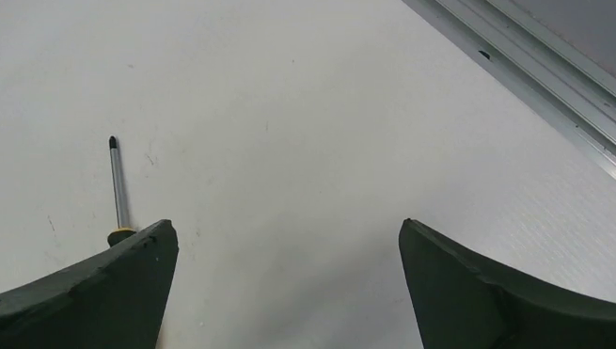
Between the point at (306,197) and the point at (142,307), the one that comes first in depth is the point at (142,307).
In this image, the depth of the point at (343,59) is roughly 26.0 cm.
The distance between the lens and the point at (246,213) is 24.4 cm.
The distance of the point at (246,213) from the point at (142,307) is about 13.3 cm.
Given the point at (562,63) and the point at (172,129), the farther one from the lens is the point at (172,129).
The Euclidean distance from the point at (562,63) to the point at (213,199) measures 21.5 cm.
